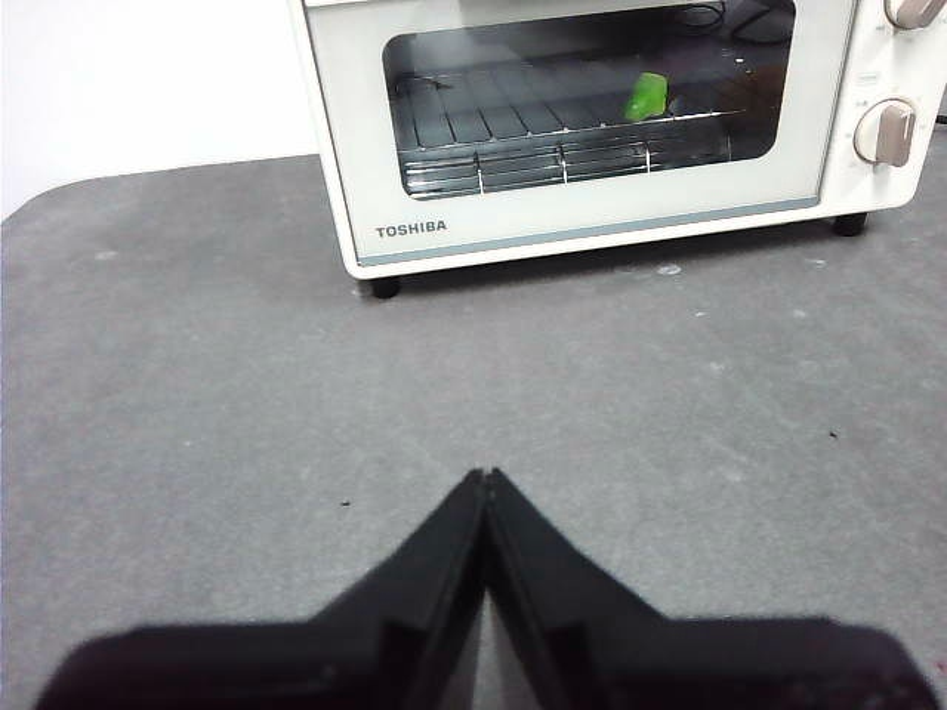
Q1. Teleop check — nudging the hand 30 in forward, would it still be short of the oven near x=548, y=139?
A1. No.

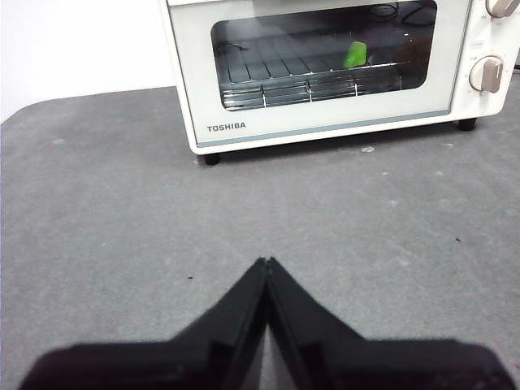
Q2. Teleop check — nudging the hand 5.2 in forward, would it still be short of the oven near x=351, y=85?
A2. Yes.

